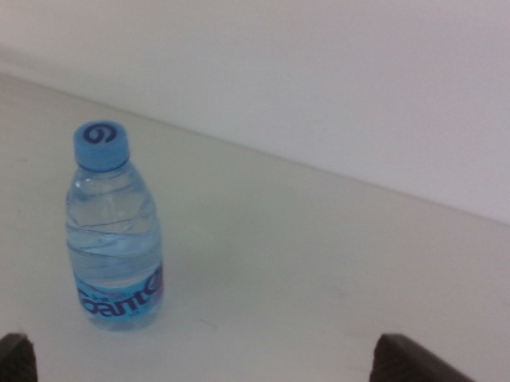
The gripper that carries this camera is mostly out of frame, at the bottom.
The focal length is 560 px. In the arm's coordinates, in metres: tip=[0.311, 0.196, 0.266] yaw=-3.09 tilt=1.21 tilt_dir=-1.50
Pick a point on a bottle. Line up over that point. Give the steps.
Bottle: pixel (114, 235)
Going straight down, the gripper lands: below the image
Gap right in the image ≈ -0.051 m
Gap up in the image ≈ 0.190 m
Image right, in the arm's axes = (cos(yaw), sin(yaw)) = (cos(-3.09), sin(-3.09)) = (-0.999, -0.052)
Image up, in the arm's axes = (-sin(yaw), cos(yaw)) = (0.052, -0.999)
Move = gap right * image right + gap up * image up = -0.051 * (-0.999, -0.052) + 0.190 * (0.052, -0.999) = (0.061, -0.187) m
Target = tip + move = (0.311, 0.196) + (0.061, -0.187) = (0.372, 0.009) m
Length of the move = sqrt(0.061^2 + (-0.187)^2) = 0.197 m
Lined up to begin with (within 0.02 m)? 0.197 >= 0.02, so no
